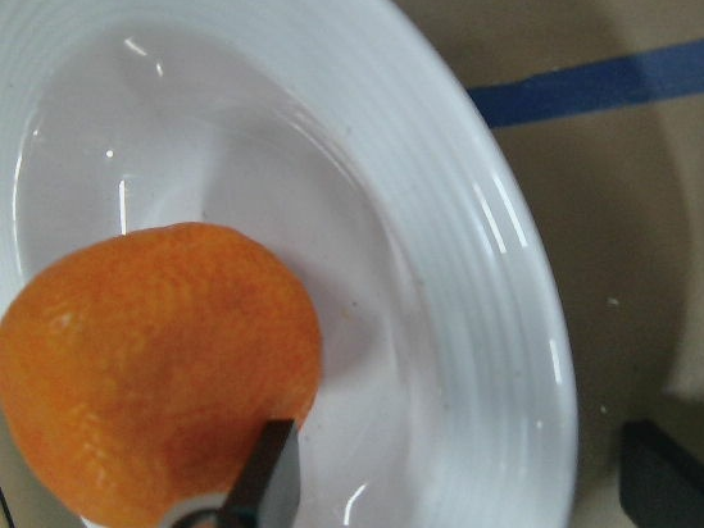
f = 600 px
1. A card covers exactly one half of the image, left or right. Which half must it be if the part of the round plate at pixel x=203, y=67 is showing?
right
2. If someone looks at a mirrored copy of this photo, which side, right or left, should they search for the orange at pixel x=151, y=349?
right
3. If this picture were projected onto a translucent screen, which side would the orange at pixel x=151, y=349 be on for someone watching from behind it: left or right?
right
